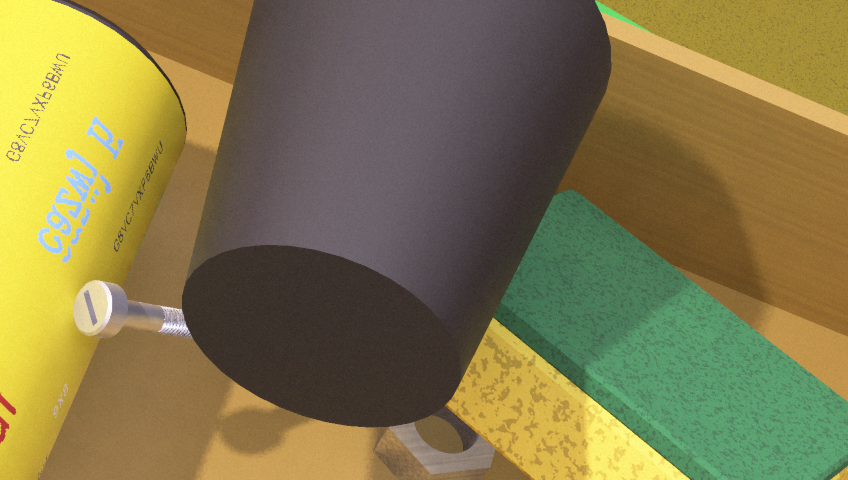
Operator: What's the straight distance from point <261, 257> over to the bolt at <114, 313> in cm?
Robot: 4.8
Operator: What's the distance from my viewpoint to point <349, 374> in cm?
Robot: 37.8
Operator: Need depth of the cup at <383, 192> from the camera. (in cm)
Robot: 35.8
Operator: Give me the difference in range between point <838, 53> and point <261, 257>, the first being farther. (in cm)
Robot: 130.9
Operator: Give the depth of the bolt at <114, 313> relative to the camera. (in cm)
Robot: 39.0
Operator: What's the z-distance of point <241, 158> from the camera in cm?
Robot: 37.2
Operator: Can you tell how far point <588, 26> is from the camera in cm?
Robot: 40.2
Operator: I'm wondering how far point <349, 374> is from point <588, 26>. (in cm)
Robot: 8.9
